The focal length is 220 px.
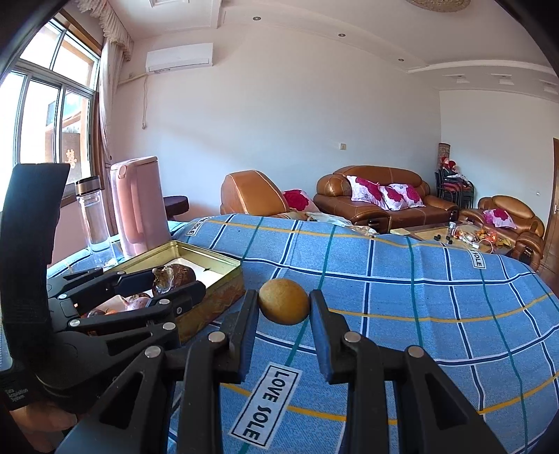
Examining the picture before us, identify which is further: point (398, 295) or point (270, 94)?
point (270, 94)

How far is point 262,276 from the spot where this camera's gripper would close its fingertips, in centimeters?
23.7

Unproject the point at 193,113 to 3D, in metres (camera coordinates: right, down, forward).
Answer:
(-1.012, -1.447, 1.976)

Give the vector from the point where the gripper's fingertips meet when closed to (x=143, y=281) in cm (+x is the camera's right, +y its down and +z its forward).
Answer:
(-11.8, -0.2, 2.3)

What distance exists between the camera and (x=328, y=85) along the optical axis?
227.4 centimetres

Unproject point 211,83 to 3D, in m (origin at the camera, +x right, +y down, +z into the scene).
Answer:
(-0.818, -1.818, 1.889)

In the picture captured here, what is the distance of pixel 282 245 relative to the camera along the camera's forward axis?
413mm

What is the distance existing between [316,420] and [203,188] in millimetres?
2543

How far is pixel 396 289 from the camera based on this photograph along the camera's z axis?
0.308m

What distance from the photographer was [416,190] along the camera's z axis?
8.575 feet

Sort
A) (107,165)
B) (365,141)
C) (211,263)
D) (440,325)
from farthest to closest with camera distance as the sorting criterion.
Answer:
(365,141)
(107,165)
(211,263)
(440,325)

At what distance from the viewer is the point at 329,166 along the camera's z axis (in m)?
2.713

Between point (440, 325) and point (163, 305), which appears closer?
point (163, 305)

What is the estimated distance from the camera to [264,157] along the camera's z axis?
2.436 metres

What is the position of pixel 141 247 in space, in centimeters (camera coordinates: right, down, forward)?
(-31.6, 1.6, 40.7)

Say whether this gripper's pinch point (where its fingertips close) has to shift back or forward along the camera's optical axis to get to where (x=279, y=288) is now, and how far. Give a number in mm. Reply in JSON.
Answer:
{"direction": "back", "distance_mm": 18}

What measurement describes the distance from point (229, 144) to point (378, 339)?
2.487 meters

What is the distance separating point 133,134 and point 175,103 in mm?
612

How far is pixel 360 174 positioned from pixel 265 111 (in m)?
1.455

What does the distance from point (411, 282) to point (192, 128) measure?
252.4 cm

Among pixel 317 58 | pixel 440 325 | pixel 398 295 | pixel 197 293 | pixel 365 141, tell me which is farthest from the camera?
pixel 365 141

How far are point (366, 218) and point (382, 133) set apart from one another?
1.758 m

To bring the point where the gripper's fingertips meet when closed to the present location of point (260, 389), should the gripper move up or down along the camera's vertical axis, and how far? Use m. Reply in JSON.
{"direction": "down", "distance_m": 0.109}

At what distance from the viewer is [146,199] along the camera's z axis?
0.392 metres

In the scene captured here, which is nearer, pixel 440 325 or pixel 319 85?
pixel 440 325

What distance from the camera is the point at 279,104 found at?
2.231 meters

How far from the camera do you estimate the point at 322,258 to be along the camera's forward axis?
0.373 metres
